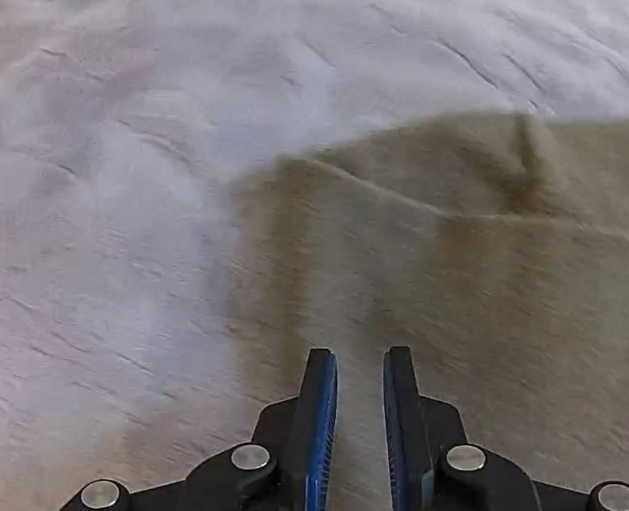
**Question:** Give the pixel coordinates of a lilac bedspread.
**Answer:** (40, 77)

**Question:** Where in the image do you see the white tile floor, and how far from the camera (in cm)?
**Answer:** Not found.

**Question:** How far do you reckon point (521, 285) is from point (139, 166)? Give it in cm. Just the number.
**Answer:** 14.8

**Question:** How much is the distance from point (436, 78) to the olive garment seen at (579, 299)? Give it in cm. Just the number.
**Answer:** 11.2

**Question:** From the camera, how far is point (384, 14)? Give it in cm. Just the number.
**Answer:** 21.4

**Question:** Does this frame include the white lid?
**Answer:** No.

